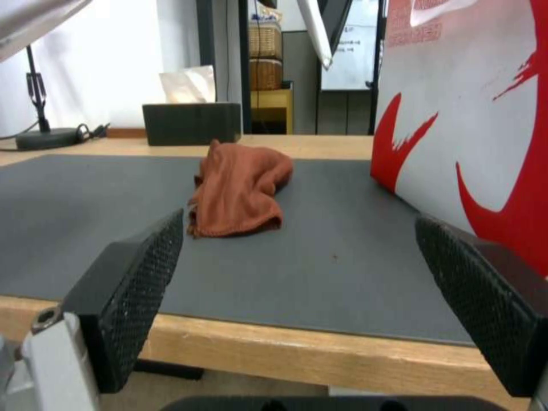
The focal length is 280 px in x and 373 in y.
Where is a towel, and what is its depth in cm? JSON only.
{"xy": [239, 191], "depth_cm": 30.3}
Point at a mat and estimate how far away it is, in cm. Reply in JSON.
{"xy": [85, 205], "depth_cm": 36.6}
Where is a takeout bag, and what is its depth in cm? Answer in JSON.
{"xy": [468, 125], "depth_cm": 24.4}
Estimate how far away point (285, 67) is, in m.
2.59
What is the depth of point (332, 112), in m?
2.56
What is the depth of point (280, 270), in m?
0.23
